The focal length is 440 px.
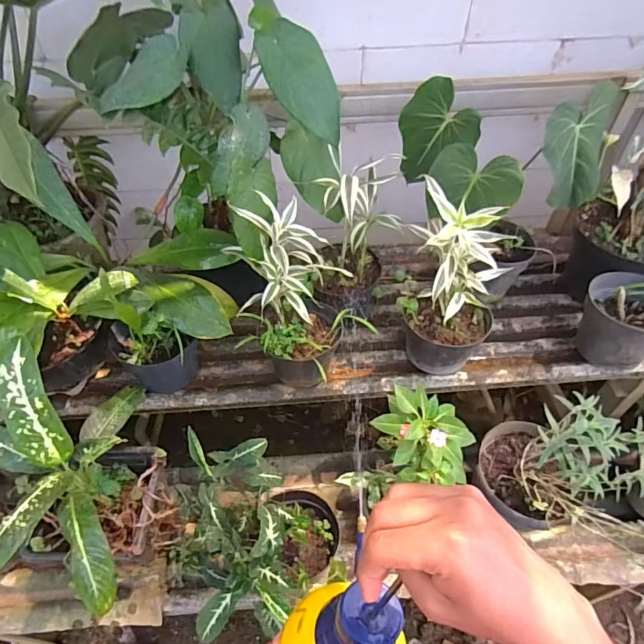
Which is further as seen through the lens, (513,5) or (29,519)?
(513,5)

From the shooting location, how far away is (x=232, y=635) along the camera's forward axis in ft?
4.274

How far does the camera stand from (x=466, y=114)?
87.0 centimetres

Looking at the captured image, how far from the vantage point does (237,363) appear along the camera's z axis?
1.032 metres

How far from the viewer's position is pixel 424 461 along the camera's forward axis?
0.799 metres

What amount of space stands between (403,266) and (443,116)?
409 mm

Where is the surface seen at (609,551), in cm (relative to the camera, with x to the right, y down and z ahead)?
(66.9, 54.1, 97.9)

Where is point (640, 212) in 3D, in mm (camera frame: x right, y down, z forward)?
(718, -235, 1029)

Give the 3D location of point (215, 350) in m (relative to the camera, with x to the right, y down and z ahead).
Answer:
(-0.253, 0.077, 1.052)

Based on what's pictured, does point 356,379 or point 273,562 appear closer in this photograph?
point 273,562

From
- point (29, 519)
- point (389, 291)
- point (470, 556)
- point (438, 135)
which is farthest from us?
point (389, 291)

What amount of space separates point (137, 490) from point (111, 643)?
770mm

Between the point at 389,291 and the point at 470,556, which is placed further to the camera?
the point at 389,291

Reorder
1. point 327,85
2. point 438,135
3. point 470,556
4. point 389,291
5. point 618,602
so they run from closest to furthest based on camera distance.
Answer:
point 470,556 → point 327,85 → point 438,135 → point 389,291 → point 618,602

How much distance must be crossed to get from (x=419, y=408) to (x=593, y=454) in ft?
1.049

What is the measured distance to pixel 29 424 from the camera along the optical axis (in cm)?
72.3

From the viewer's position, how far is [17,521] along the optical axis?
62.5 centimetres

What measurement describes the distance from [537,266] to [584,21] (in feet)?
2.660

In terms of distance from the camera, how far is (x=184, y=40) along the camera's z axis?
0.827m

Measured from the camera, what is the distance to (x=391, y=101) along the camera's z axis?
107.8 cm

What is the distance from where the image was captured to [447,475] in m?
0.793

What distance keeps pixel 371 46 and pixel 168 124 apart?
2.752 ft

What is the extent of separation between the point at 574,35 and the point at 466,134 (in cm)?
90.8
